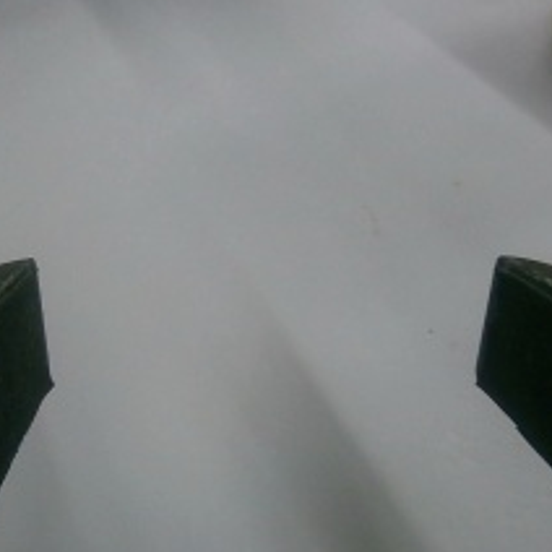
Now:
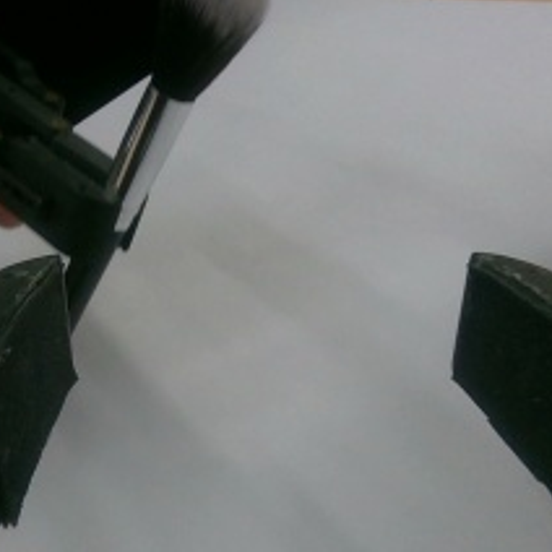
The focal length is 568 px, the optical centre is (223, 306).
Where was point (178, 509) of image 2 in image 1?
[39, 181]
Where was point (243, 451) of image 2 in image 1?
[117, 145]
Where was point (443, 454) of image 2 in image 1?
[301, 176]
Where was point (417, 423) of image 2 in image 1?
[288, 149]
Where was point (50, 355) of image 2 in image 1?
on the gripper
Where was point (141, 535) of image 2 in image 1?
out of view
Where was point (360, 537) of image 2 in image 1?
[202, 227]
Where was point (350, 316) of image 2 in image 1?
[259, 52]
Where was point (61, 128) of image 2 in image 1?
moved
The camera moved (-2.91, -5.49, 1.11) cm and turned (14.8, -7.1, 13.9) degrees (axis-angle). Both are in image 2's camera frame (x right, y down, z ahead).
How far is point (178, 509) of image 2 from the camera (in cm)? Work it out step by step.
Match in image 1: (39, 181)
Lens distortion: small
Without the rotation = (39, 181) rotated by (-14.8, 7.1, -13.9) degrees = (110, 367)
Shift in y = 367 - 509 = -142 px
Pixels from centre = 367 - 306 = 61 px
Depth = (focal length * move down - pixels from centre * move ahead) / shift = (568 * (-5.49) - 61 * 1.11) / (-142) = (-3118.32 - 67.71) / (-142) = -3186.03 / (-142) = 22.4 cm
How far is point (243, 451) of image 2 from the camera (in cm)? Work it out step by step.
Match in image 1: (117, 145)
Lens distortion: small
Without the rotation = (117, 145) rotated by (-14.8, 7.1, -13.9) degrees = (174, 316)
Shift in y = 316 - 451 = -135 px
Pixels from centre = 316 - 306 = 10 px
Depth = (focal length * move down - pixels from centre * move ahead) / shift = (568 * (-5.49) - 10 * 1.11) / (-135) = (-3118.32 - 11.1) / (-135) = -3129.42 / (-135) = 23.2 cm
